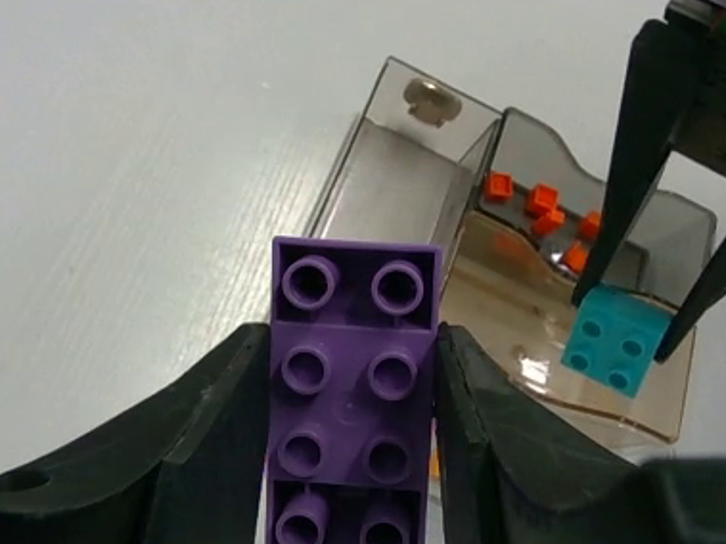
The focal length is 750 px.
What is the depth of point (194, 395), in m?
0.104
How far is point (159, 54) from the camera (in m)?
0.474
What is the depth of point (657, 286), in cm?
51.4
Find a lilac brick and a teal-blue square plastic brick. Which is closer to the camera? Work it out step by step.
Lilac brick: pixel (355, 305), depth ≈ 13.6 cm
Teal-blue square plastic brick: pixel (617, 326), depth ≈ 27.9 cm
Depths: 13.6 < 27.9
Answer: lilac brick
